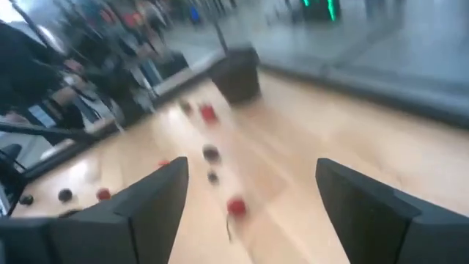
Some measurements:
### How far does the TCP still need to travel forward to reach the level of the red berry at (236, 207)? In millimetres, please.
164 millimetres

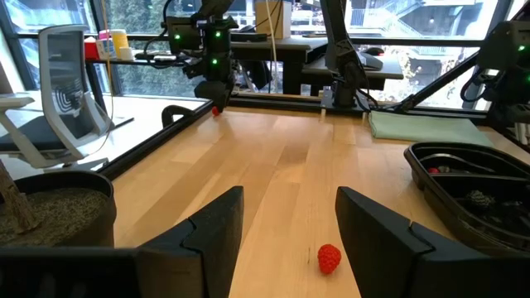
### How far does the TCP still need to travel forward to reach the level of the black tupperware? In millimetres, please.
227 millimetres

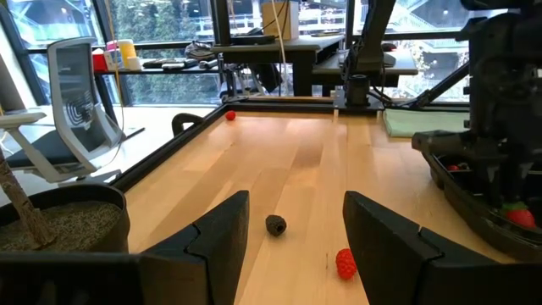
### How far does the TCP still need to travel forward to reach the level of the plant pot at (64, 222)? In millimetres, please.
110 millimetres

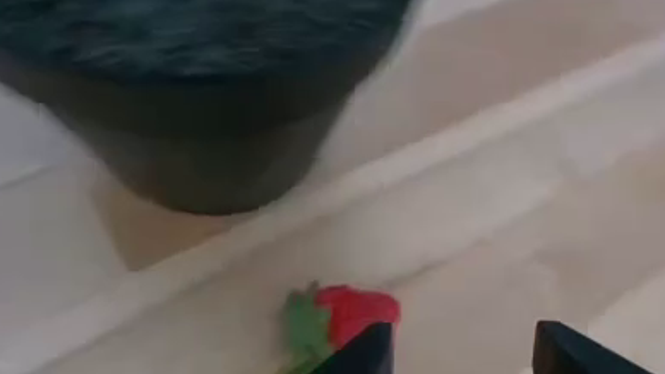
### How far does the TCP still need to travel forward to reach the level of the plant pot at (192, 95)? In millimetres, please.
18 millimetres

